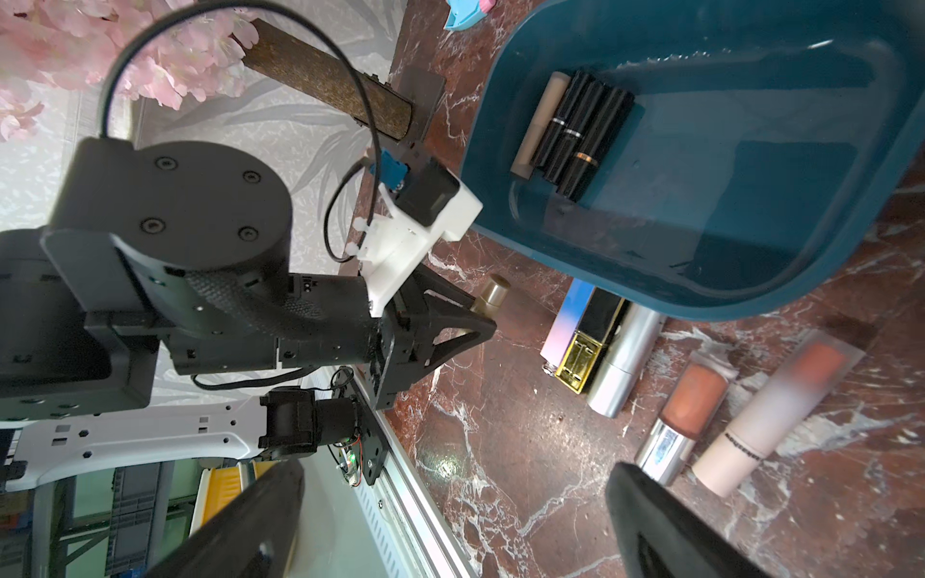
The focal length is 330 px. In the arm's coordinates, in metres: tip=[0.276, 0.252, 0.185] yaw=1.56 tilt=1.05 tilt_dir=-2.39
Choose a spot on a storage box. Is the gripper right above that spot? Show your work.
Storage box: at (750, 280)
Spot straight below the gripper: (659, 421)
Offset right in the picture ≈ 0.049 m
Offset up in the picture ≈ 0.075 m
Picture right, in the arm's axes = (cos(yaw), sin(yaw)) = (cos(1.56), sin(1.56)) = (0.011, 1.000)
Picture up, in the arm's axes = (-sin(yaw), cos(yaw)) = (-1.000, 0.011)
Move = offset right × picture right + offset up × picture up = 0.049 × (0.011, 1.000) + 0.075 × (-1.000, 0.011) = (-0.074, 0.050) m
Target = tip + move = (0.276, 0.252) + (-0.074, 0.050) = (0.202, 0.302) m
Distance to move = √((-0.074)² + 0.050²) = 0.089 m
Lined up (within 0.02 m)? 0.089 ≥ 0.02, so no
